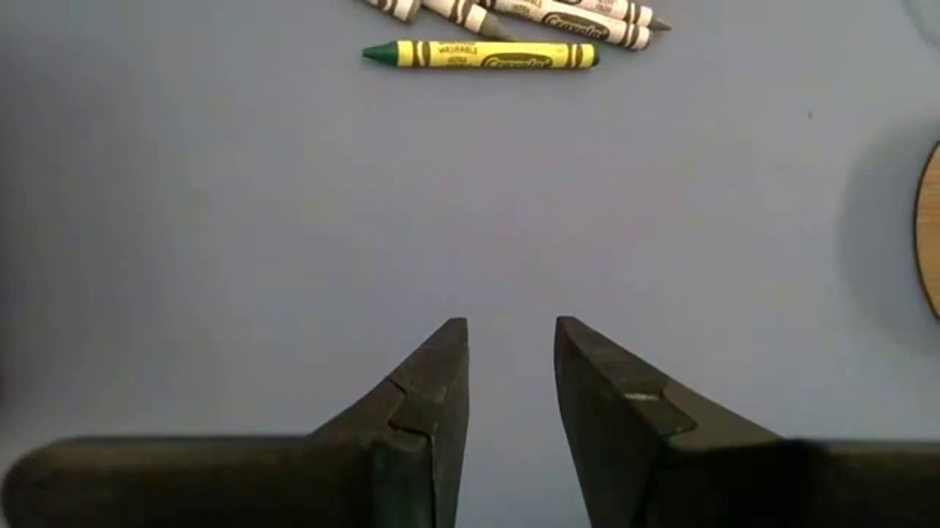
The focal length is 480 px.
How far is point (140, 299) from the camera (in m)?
0.15
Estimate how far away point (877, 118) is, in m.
0.24
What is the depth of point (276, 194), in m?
0.16
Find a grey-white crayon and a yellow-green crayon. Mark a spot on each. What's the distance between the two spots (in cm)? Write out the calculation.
Grey-white crayon: at (491, 27), depth ≈ 17.9 cm
Yellow-green crayon: at (406, 53), depth ≈ 17.1 cm
Offset in the image plane ≈ 3.4 cm
Depth offset = 17.9 - 17.1 = 0.8 cm
Straight-line distance = √(offset in the image plane² + depth offset²) = √(3.4² + 0.8²) = 3.5 cm
